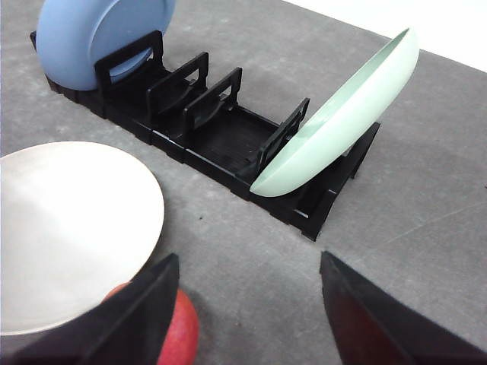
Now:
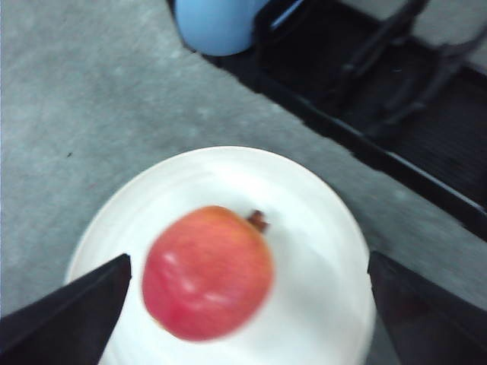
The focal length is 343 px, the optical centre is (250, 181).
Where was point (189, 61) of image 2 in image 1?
[54, 98]
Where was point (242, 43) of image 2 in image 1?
[89, 82]
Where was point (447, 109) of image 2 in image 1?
[226, 129]
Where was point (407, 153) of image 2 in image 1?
[200, 152]
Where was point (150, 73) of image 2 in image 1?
[20, 104]
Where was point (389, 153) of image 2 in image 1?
[185, 147]
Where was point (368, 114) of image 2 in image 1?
[177, 130]
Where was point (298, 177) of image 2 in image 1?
[124, 161]
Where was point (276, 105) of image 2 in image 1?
[118, 126]
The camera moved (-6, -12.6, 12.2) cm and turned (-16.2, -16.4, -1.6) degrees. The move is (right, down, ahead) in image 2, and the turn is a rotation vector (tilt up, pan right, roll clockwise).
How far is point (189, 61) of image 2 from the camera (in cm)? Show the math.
In image 1: (54, 98)
Lens distortion: small
With the camera's turn undone = (54, 98) rotated by (16.2, 16.4, 1.6) degrees = (159, -3)
Disparity in y = -3 - 61 = -64 px
Pixels from centre = -3 - 181 = -184 px
Depth = (focal length * move down - pixels from centre * move ahead) / disparity = (343 * (-12.6) - (-184) * 12.2) / (-64) = (-4321.8 - (-2244.8)) / (-64) = -2077 / (-64) = 32.5 cm
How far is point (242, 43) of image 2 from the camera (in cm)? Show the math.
In image 1: (89, 82)
Lens distortion: small
With the camera's turn undone = (89, 82) rotated by (16.2, 16.4, 1.6) degrees = (189, -24)
Disparity in y = -24 - 43 = -67 px
Pixels from centre = -24 - 181 = -205 px
Depth = (focal length * move down - pixels from centre * move ahead) / disparity = (343 * (-12.6) - (-205) * 12.2) / (-67) = (-4321.8 - (-2501)) / (-67) = -1820.8 / (-67) = 27.2 cm
